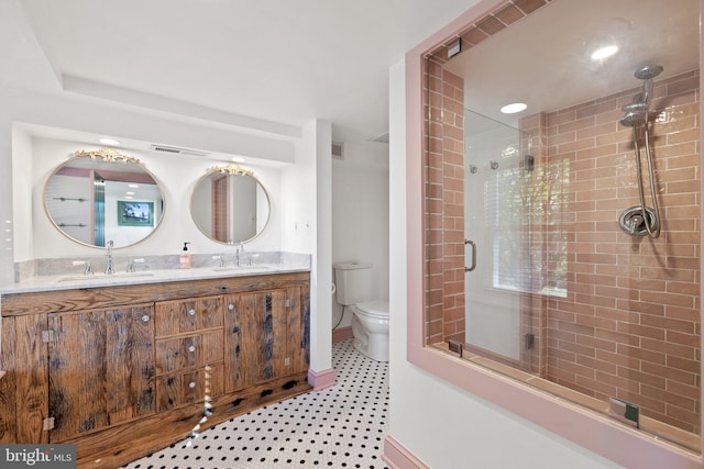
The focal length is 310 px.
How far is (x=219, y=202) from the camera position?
272 centimetres

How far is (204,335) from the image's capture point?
2096 millimetres

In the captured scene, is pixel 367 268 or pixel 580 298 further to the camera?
pixel 367 268

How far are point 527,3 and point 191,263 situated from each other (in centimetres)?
270

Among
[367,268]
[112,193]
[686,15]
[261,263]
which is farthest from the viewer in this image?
[367,268]

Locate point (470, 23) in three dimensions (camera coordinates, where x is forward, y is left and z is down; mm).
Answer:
(1332, -512, -915)

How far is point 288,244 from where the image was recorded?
2896 millimetres

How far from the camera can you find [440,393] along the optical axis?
4.76 feet

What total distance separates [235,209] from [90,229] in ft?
3.38

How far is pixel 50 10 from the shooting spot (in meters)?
1.27

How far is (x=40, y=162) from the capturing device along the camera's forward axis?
205cm

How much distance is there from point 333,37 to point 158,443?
2.47 metres

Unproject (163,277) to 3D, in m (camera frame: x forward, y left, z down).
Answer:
(2.00, 1.22, 0.28)

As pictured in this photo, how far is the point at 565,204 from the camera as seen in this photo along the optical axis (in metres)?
1.96

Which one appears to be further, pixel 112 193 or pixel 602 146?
pixel 112 193

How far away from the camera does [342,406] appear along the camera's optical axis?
2207 millimetres

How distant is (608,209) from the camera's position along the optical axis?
1768 mm

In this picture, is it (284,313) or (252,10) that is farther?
(284,313)

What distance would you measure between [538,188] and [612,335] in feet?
3.17

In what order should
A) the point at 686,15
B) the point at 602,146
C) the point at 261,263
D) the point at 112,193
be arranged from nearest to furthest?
1. the point at 686,15
2. the point at 602,146
3. the point at 112,193
4. the point at 261,263

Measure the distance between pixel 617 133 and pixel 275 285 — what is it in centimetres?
239

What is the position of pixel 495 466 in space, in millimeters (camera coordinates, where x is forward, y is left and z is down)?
(1222, -570, 922)

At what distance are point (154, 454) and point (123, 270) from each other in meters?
1.25
